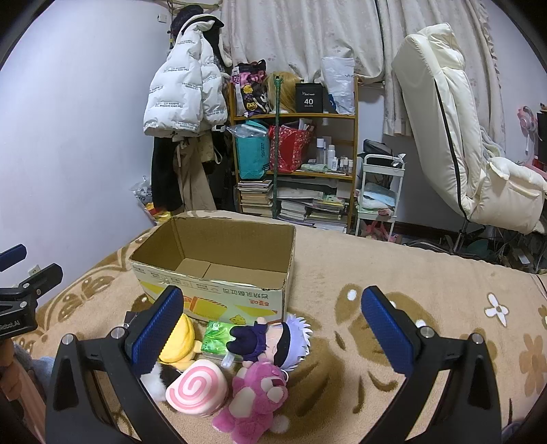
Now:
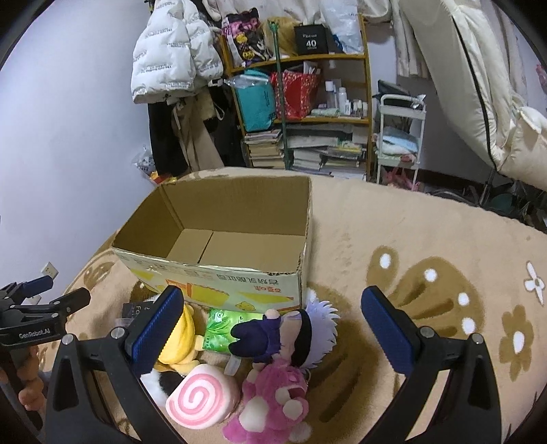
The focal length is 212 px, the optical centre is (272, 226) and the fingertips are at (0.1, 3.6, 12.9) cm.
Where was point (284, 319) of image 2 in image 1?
[270, 327]
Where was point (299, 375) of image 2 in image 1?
[280, 372]
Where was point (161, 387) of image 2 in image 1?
[161, 380]
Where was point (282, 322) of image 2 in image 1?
[268, 329]
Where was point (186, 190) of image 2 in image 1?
[193, 225]
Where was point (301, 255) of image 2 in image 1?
[285, 280]
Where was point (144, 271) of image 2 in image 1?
[156, 284]
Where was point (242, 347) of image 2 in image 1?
[237, 345]
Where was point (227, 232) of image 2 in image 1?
[222, 264]
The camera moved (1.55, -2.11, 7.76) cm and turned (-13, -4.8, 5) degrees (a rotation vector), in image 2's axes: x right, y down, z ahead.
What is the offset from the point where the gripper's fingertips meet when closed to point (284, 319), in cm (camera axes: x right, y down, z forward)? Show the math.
Same point in image 1: (270, 327)
Lens distortion: too large to triangulate
Depth ≈ 18.7 cm
Right of the camera ≈ 1.2 cm
Down from the camera ≈ 8.8 cm
From the fingertips = (right, down, depth) − fingertips = (1.2, 8.8, 18.7) − (0.1, 3.6, 12.9) = (1.1, 5.2, 5.8) cm
Would the fingertips close on that exact spot? no
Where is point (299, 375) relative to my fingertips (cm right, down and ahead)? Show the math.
Same point in image 1: (280, 372)
Lens distortion: significant, but it mostly cancels in the depth
With the camera's turn undone = (280, 372) rotated by (13, 4.8, -5) degrees = (305, 309)
Disparity in y = 309 − 375 = -66 px
Pixels from centre = 309 − 226 = 83 px
Depth = (focal length × move down − pixels from centre × move ahead) / disparity = (212 × (-2.11) − 83 × 7.76) / (-66) = (-447.32 − 644.08) / (-66) = -1091.4 / (-66) = 16.5 cm
Right of the camera ≈ 2.6 cm
Down from the camera ≈ 14.3 cm
From the fingertips = (right, down, depth) − fingertips = (2.6, 14.3, 16.5) − (0.1, 3.6, 12.9) = (2.5, 10.7, 3.6) cm
Would the fingertips close on that exact spot? no
